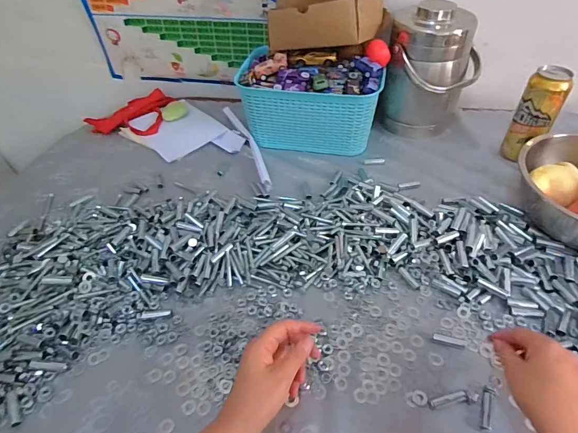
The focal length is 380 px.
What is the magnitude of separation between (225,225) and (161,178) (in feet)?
0.700

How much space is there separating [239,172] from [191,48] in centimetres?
36.7

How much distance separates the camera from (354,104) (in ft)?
2.205

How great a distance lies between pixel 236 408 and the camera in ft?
1.164

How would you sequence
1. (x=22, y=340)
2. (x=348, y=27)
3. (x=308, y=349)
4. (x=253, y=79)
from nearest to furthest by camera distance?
(x=308, y=349) < (x=22, y=340) < (x=348, y=27) < (x=253, y=79)

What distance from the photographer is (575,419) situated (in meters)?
0.323

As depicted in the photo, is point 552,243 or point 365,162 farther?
point 365,162

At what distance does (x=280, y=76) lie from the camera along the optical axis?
69.1 cm

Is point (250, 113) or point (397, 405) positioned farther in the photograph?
point (250, 113)

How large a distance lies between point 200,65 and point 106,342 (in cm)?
67.6

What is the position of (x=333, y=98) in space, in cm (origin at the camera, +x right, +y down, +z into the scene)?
(8.0, -21.2, 67.5)

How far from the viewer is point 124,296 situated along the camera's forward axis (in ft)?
1.718

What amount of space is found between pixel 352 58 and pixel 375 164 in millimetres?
204

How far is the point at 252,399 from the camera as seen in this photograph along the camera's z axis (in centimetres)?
35.9

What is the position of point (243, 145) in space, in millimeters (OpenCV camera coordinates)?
(-96, -150, 790)

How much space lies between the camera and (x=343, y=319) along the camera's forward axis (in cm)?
50.7

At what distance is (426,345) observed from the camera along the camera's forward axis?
1.572ft

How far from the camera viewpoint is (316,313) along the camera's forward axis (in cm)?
51.1

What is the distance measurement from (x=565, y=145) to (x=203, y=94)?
30.86 inches

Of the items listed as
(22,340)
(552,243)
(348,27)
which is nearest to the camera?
(22,340)

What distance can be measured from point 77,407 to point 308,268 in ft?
1.091

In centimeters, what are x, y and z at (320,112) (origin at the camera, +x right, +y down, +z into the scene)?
(5.8, -19.3, 70.0)

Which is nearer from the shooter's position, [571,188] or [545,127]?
[571,188]
